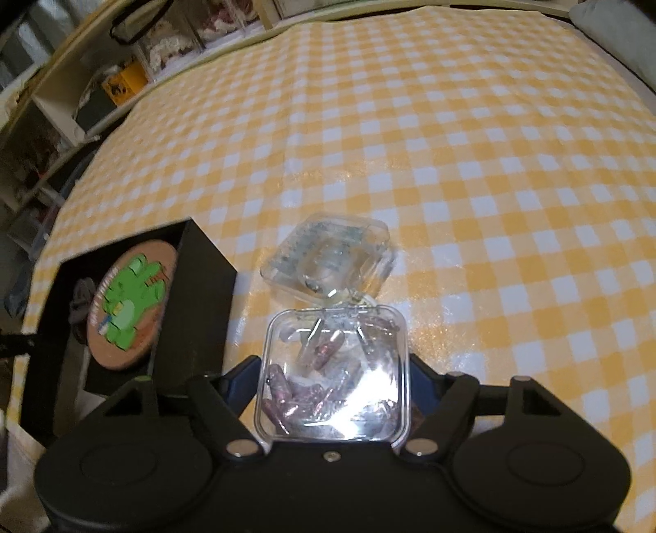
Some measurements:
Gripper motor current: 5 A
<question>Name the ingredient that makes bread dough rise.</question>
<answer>Yeast</answer>
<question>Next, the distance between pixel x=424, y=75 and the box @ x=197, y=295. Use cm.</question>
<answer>34 centimetres</answer>
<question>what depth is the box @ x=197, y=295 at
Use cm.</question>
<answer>18 centimetres</answer>
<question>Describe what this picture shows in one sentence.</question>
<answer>A black gripper is at a table with a yellow and white checkered cloth, with a small clear container of shiny pinkish items between its jaws, another clear container behind it, and an open black box holding a round piece with a green cartoon figure on the left.</answer>
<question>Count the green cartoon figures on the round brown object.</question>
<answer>There is one green cartoon figure.</answer>
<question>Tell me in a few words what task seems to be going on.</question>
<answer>Handling a small clear container</answer>
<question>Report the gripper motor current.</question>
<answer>The gripper motor current is 5 A.</answer>
